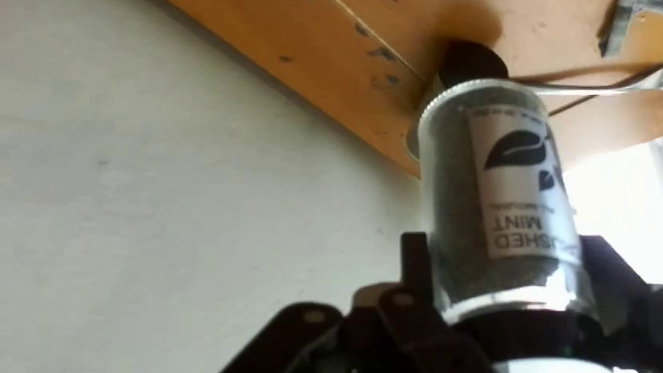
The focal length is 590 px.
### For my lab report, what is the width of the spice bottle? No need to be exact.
Approx. 37 mm.

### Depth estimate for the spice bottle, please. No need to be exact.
Approx. 148 mm.

